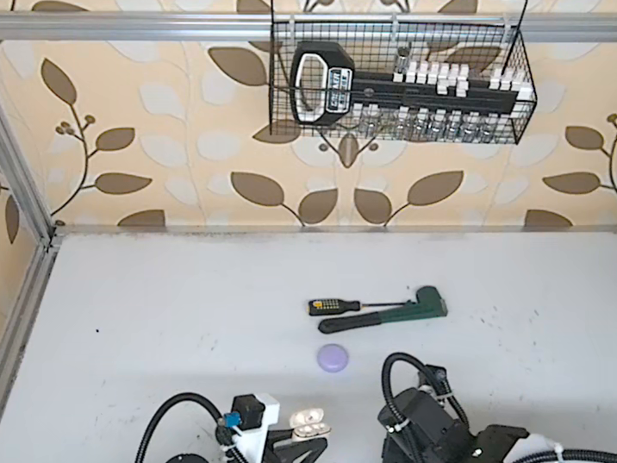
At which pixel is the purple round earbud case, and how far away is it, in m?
(333, 357), 1.040 m
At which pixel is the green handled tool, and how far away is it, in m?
(344, 315), 1.091 m
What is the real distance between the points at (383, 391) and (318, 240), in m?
0.59
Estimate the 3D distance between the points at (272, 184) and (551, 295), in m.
0.54
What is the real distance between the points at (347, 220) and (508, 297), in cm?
34.1
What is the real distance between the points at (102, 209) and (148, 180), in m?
0.12
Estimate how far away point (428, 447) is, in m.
0.67
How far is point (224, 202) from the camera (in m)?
1.21
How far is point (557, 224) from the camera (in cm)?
125.0
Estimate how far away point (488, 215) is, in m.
1.23
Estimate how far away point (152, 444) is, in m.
0.76
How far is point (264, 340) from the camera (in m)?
1.07
